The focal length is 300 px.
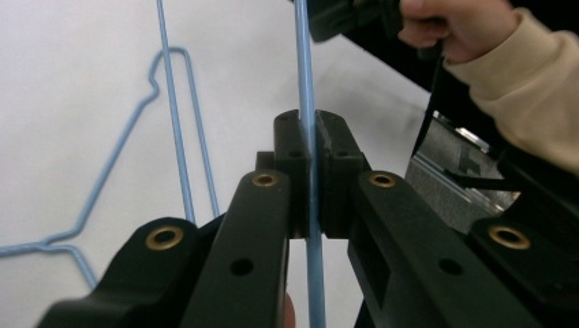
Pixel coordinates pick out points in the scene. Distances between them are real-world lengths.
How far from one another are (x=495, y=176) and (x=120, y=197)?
156.2 centimetres

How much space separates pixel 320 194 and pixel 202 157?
0.199 metres

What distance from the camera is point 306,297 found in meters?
0.243

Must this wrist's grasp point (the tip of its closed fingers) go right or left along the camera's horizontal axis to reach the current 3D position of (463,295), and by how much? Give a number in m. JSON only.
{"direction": "right", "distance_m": 0.023}

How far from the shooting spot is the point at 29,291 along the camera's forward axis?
0.183 meters

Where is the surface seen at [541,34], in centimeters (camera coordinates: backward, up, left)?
(-25.9, 11.4, -22.1)

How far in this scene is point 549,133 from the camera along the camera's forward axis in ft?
0.934

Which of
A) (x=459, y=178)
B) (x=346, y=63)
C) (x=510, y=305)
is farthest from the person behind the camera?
(x=459, y=178)

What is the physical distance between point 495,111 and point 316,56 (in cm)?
22.3

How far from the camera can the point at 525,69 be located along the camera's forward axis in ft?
0.887

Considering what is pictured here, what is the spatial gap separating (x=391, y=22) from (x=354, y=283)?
231 mm

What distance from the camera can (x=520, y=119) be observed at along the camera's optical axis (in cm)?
29.2

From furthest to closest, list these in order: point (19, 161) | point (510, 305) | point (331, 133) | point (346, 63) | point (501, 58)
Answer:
1. point (346, 63)
2. point (501, 58)
3. point (19, 161)
4. point (331, 133)
5. point (510, 305)

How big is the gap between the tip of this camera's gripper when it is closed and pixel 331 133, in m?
0.015

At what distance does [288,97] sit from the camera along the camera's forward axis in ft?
1.140

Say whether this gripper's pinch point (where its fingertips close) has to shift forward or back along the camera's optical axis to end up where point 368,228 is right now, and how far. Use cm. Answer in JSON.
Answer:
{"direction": "back", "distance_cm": 3.0}

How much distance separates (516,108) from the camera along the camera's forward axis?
0.289 meters

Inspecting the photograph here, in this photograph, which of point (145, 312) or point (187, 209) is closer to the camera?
point (145, 312)

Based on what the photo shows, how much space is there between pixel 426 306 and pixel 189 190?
0.230 m

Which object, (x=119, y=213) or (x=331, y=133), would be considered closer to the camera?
(x=331, y=133)

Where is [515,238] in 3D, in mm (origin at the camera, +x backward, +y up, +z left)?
(-65, -16, -50)

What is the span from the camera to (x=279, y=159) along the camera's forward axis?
8.6cm

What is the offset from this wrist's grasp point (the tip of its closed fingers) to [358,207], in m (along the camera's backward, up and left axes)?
(0.030, -0.016, -0.013)

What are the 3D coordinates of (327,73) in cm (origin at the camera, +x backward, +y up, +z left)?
(-39.4, 12.1, -5.0)

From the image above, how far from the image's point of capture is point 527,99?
27.9 cm

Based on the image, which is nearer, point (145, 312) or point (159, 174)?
point (145, 312)

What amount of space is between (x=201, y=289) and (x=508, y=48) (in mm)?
327
